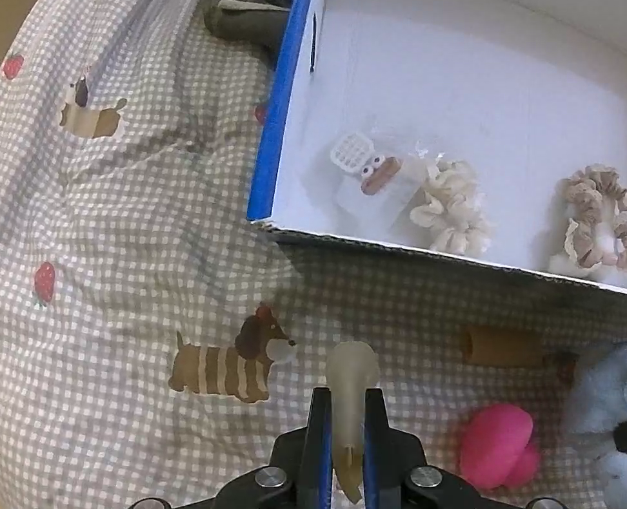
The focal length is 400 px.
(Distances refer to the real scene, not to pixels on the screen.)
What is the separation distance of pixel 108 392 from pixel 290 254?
4.97 inches

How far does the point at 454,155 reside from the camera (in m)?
0.233

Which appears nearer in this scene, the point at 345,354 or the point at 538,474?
the point at 345,354

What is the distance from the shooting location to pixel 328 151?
0.233m

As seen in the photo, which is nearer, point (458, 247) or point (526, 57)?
point (458, 247)

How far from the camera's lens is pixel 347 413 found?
0.105m

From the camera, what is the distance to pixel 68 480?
0.150 metres

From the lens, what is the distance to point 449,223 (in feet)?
0.702

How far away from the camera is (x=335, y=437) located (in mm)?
102

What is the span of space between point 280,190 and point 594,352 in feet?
0.556

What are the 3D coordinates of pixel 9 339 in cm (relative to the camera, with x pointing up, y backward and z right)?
(-4.5, -18.6, -18.6)

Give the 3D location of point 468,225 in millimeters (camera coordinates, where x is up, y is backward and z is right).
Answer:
(18, -214, 88)

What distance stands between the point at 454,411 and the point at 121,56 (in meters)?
0.339

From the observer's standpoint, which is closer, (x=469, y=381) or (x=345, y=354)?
(x=345, y=354)

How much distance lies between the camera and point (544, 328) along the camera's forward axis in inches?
8.40

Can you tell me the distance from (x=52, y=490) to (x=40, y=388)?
0.058 metres

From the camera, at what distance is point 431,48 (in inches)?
9.32

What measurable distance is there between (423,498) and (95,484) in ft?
0.556

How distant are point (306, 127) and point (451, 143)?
9.0 cm

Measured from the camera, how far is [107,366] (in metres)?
0.188

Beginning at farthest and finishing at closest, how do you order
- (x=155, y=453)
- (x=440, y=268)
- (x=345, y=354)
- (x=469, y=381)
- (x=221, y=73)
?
1. (x=221, y=73)
2. (x=440, y=268)
3. (x=469, y=381)
4. (x=155, y=453)
5. (x=345, y=354)

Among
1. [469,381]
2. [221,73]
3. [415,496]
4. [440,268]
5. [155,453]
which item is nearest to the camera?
[415,496]

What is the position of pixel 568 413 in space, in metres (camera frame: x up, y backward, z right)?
(-0.077, -0.155, 0.126)
